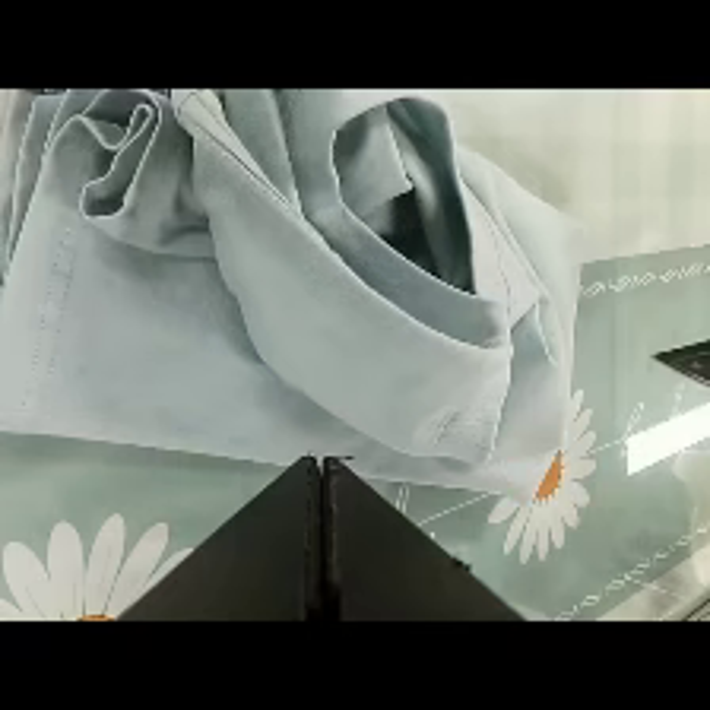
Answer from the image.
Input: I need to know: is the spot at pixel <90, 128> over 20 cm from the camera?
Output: yes
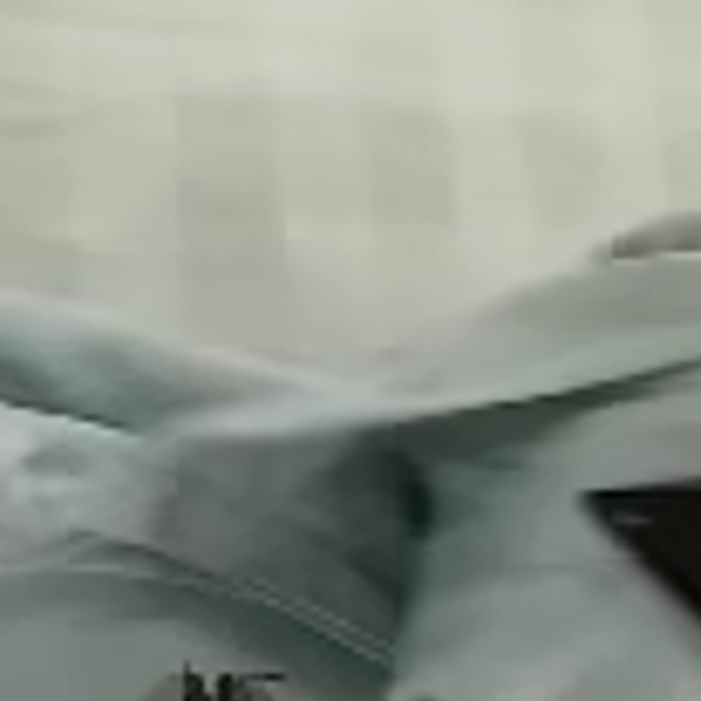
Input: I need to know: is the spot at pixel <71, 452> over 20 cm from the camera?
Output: yes
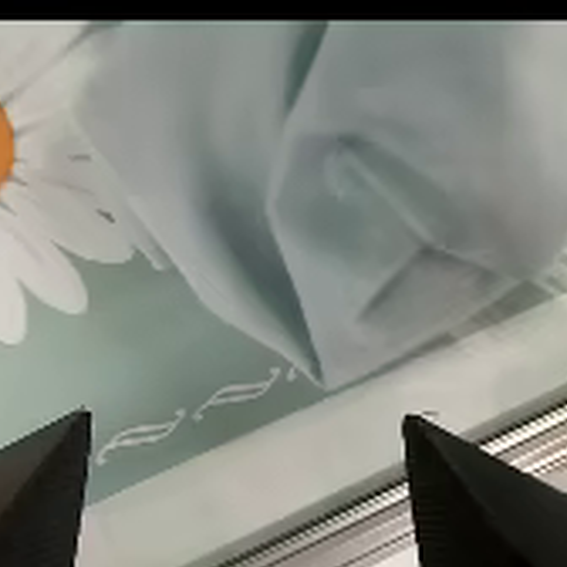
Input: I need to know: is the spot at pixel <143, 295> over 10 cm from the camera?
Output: yes
